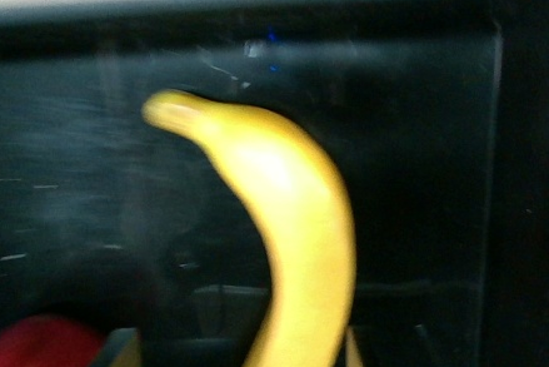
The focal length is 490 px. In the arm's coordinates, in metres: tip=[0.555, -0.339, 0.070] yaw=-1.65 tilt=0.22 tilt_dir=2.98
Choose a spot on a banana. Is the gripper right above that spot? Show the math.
Banana: at (290, 273)
Going straight down, the gripper lands at: (256, 242)
Offset right in the image ≈ 0.017 m
Offset up in the image ≈ 0.004 m
Image right, in the arm's axes = (cos(yaw), sin(yaw)) = (cos(-1.65), sin(-1.65)) = (-0.079, -0.997)
Image up, in the arm's axes = (-sin(yaw), cos(yaw)) = (0.997, -0.079)
Move = offset right × image right + offset up × image up = 0.017 × (-0.079, -0.997) + 0.004 × (0.997, -0.079) = (0.003, -0.017) m
Target = tip + move = (0.555, -0.339) + (0.003, -0.017) = (0.558, -0.356) m
Distance to move = √(0.003² + (-0.017)²) = 0.017 m
Lined up (within 0.02 m)? 0.017 < 0.02, so yes
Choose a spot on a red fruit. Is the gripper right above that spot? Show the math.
Red fruit: at (15, 361)
Going straight down, the gripper lands at: (256, 242)
Offset right in the image ≈ -0.103 m
Offset up in the image ≈ -0.033 m
Image right, in the arm's axes = (cos(yaw), sin(yaw)) = (cos(-1.65), sin(-1.65)) = (-0.079, -0.997)
Image up, in the arm's axes = (-sin(yaw), cos(yaw)) = (0.997, -0.079)
Move = offset right × image right + offset up × image up = -0.103 × (-0.079, -0.997) + (-0.033) × (0.997, -0.079) = (-0.025, 0.105) m
Target = tip + move = (0.555, -0.339) + (-0.025, 0.105) = (0.530, -0.234) m
Distance to move = √((-0.025)² + 0.105²) = 0.108 m
Lined up (within 0.02 m)? 0.108 ≥ 0.02, so no
